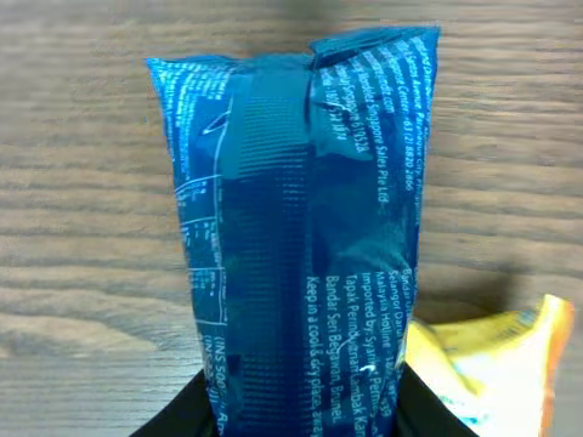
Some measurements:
Estimate the camera's range to the spot at pixel (340, 118). Roughly is fine. Use a full sentence.
The z-distance from the camera to the spot at pixel (340, 118) is 6 cm.
The blue packet at (303, 243) — depth? Roughly is fine. Use a full sentence.
Seen from the camera, the blue packet at (303, 243) lies at a depth of 6 cm.
Tell me how much more distant the spot at pixel (572, 124) is than the spot at pixel (247, 162). Roughly is fine. Use a full sentence.
Subtracting the depth of the spot at pixel (247, 162) from that of the spot at pixel (572, 124) gives 11 cm.
